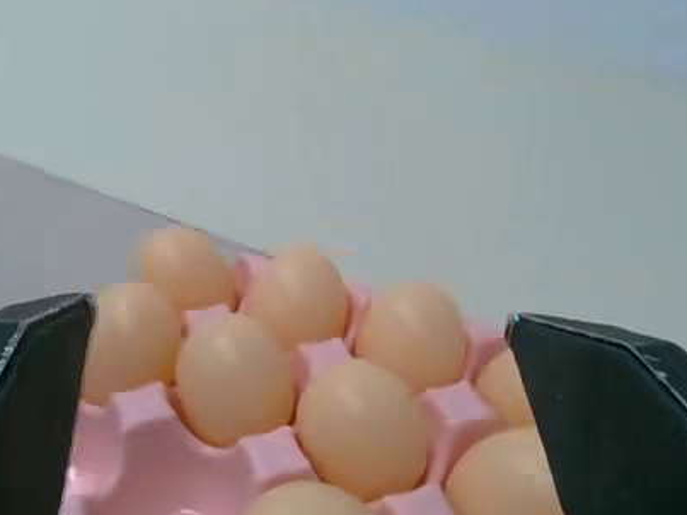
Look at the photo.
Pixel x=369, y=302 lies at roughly 10.3 inches from the camera.
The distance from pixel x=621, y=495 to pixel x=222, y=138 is 15.4 inches.
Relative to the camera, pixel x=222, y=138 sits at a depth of 17.3 inches.
